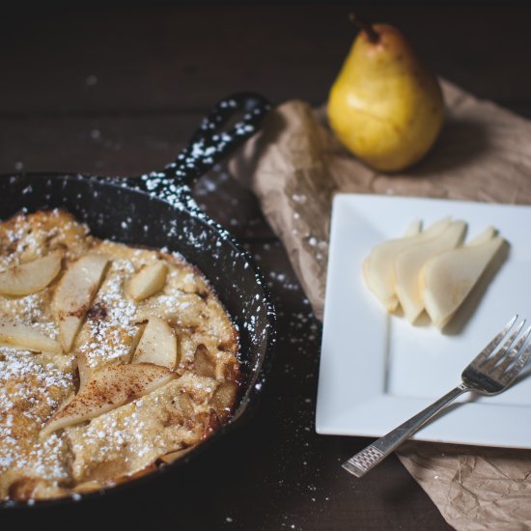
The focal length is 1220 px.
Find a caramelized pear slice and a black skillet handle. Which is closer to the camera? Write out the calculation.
Caramelized pear slice: at (109, 393), depth ≈ 66.2 cm
Black skillet handle: at (210, 143), depth ≈ 80.1 cm
Compare the depths: 66.2 < 80.1
Closer to the camera: caramelized pear slice
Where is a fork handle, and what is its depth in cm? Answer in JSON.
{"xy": [398, 435], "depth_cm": 65.2}
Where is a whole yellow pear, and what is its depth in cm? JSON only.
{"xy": [385, 101], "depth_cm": 82.5}
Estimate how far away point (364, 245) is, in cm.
77.1
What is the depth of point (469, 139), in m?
0.895
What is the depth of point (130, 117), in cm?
93.1
